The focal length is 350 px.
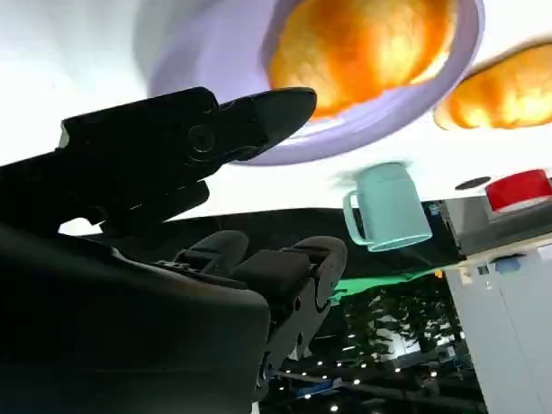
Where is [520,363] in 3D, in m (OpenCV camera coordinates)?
(1.506, 0.967, 2.137)

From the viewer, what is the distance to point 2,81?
19.2 cm

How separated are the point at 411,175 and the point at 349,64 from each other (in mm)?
366

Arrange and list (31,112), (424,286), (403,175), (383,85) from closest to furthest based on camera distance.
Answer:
(383,85), (31,112), (403,175), (424,286)

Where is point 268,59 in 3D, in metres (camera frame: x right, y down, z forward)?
(-0.004, -0.086, 0.206)

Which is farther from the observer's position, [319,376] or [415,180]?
[319,376]

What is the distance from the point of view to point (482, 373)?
2385mm

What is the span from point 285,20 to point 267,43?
1.9 centimetres

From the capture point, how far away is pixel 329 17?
0.503 feet

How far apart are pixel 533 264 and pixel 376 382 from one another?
8.654 ft

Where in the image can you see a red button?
(519, 189)

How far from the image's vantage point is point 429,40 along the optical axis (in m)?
0.164

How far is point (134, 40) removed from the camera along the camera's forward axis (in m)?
0.181

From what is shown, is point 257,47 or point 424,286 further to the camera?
point 424,286

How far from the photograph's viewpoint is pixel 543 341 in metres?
1.997

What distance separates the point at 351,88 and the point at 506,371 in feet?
9.004

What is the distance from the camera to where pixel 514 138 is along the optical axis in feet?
1.363

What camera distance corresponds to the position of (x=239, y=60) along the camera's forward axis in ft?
0.671
